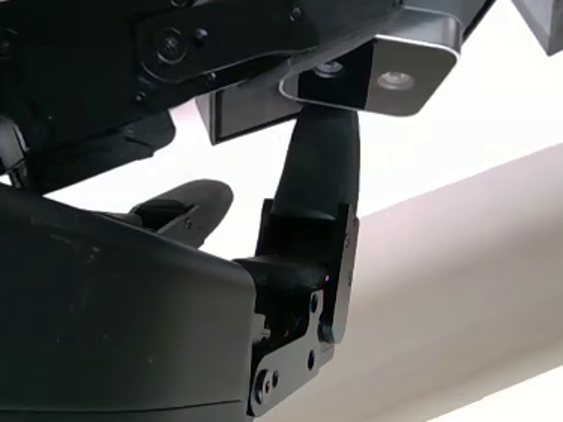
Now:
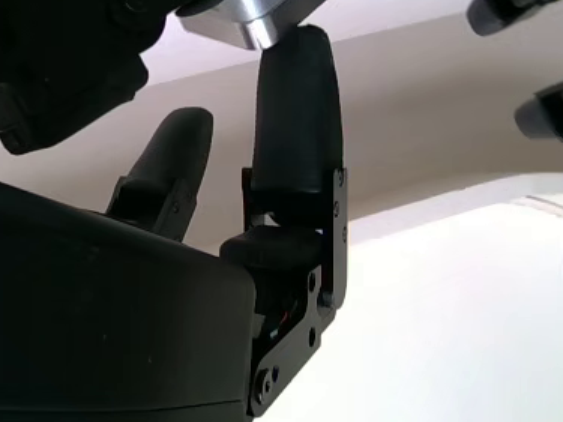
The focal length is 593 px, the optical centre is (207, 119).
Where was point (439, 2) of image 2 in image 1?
[554, 128]
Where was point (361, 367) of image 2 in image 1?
out of view
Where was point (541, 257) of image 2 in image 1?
out of view
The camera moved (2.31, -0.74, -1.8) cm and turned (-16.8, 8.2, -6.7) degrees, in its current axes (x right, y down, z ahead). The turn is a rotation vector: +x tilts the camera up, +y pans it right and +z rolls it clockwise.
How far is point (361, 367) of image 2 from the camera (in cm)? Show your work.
In image 1: out of view, so can't triangulate
Estimated depth ≈ 110.0 cm
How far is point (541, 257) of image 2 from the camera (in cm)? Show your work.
In image 1: out of view, so can't triangulate
Estimated depth ≈ 113.1 cm
